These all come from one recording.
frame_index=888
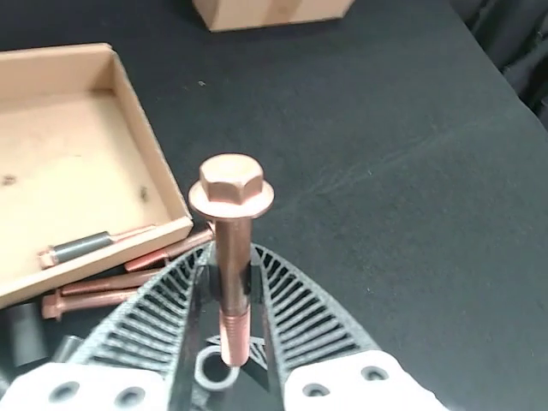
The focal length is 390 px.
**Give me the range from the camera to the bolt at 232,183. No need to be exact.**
101mm.

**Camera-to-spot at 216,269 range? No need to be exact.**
123mm.

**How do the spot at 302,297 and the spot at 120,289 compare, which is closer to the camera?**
The spot at 302,297.

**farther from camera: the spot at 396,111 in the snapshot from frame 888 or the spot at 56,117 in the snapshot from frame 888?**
The spot at 396,111 in the snapshot from frame 888.

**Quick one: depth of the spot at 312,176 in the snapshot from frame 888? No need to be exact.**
365mm.

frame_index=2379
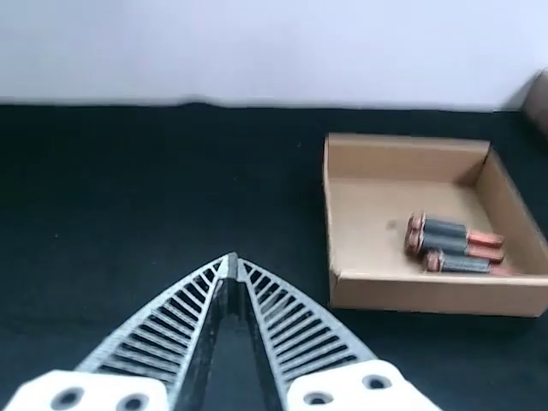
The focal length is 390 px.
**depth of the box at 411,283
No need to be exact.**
278mm.

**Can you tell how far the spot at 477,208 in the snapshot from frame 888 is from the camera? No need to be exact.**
427mm.

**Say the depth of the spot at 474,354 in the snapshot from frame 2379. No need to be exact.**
274mm.

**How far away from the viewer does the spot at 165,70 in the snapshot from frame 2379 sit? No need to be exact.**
473mm.

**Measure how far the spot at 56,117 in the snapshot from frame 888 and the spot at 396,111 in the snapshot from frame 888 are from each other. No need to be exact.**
347mm.

